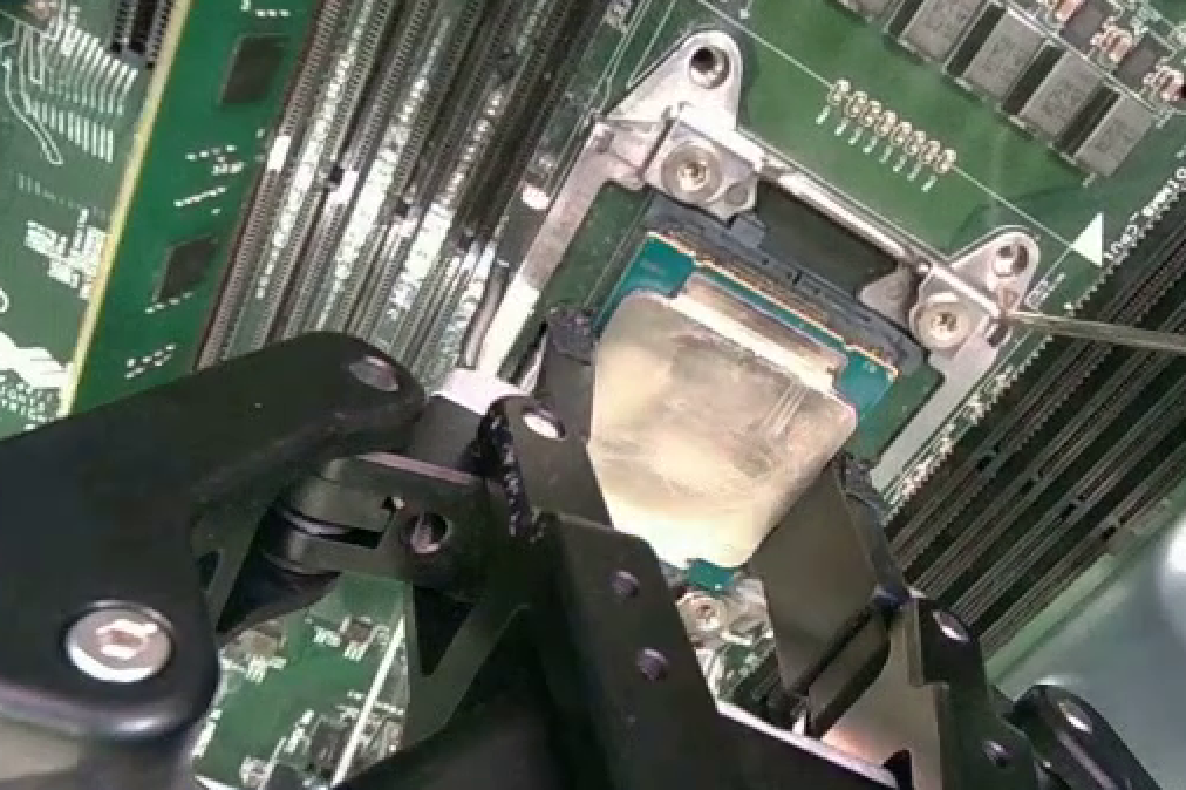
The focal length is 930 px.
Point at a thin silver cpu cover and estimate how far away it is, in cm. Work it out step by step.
Pixel: (720, 416)
Opposite edges: (595, 368), (803, 486)
Span in the image = sqrt((803 - 595)^2 + (486 - 368)^2) = 239 px
True span: about 3.9 cm
Depth = focal length * true span / span in the image = 930 * 3.9 / 239 = 15.2 cm
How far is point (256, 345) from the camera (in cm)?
15.1
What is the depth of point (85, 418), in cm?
7.7
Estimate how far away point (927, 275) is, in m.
0.14
